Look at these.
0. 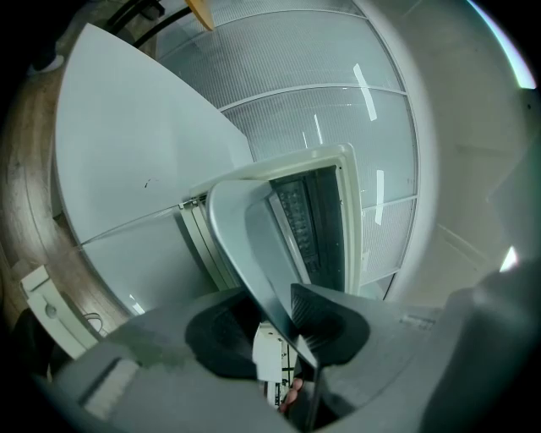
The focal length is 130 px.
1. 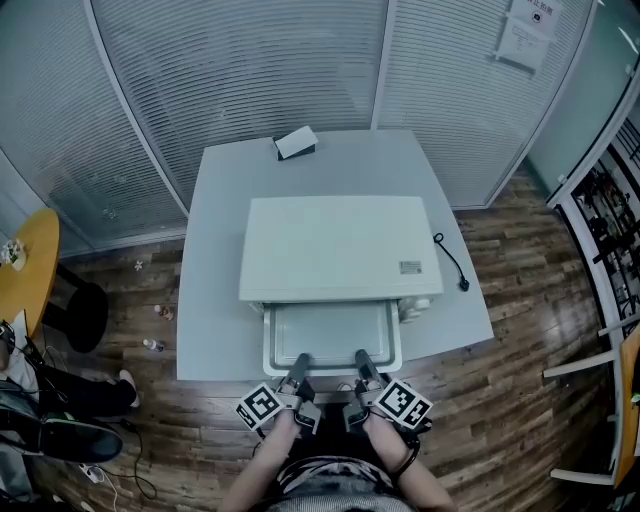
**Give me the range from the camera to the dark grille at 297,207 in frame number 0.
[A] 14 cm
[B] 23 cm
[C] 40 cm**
C

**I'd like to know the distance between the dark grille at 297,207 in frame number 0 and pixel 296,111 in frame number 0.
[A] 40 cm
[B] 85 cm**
B

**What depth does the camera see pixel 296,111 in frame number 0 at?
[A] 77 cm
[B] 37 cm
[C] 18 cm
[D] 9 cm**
A

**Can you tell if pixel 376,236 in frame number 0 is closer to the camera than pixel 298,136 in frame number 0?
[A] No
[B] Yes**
A

